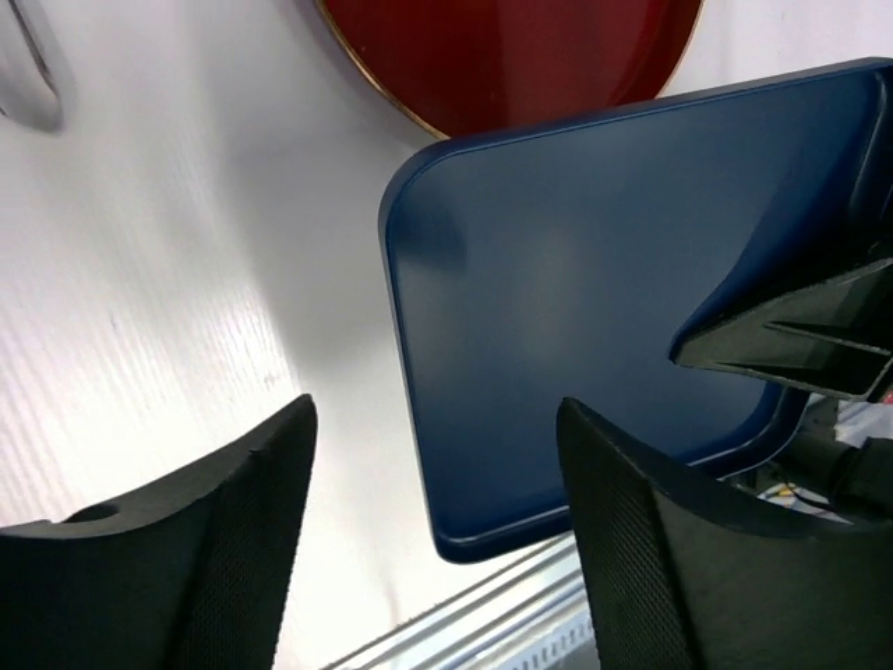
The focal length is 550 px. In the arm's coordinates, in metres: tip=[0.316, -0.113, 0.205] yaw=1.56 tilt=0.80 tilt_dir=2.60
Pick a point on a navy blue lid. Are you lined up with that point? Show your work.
Navy blue lid: pixel (553, 251)
Going straight down, the gripper lands at: (281, 308)
Error right in the image ≈ 0.053 m
Error up in the image ≈ 0.040 m
Image right, in the arm's axes = (cos(yaw), sin(yaw)) = (cos(1.56), sin(1.56)) = (0.011, 1.000)
Image up, in the arm's axes = (-sin(yaw), cos(yaw)) = (-1.000, 0.011)
Move = error right × image right + error up × image up = 0.053 × (0.011, 1.000) + 0.040 × (-1.000, 0.011) = (-0.039, 0.053) m
Goal = tip + move = (0.316, -0.113) + (-0.039, 0.053) = (0.277, -0.060) m
Distance to move = √((-0.039)² + 0.053²) = 0.066 m
Lined up (within 0.02 m)? 0.066 ≥ 0.02, so no
